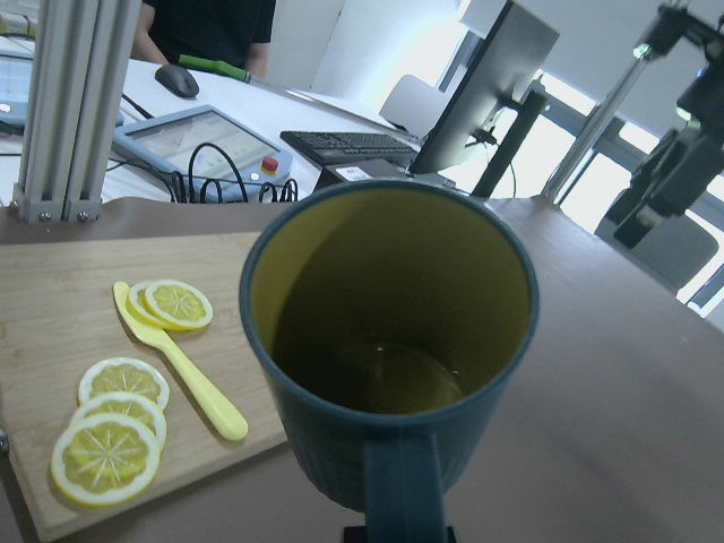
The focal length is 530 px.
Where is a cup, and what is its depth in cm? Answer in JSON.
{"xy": [388, 293], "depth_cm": 18.2}
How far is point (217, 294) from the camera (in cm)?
48.4
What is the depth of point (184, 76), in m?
1.138
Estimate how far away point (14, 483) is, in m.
0.301
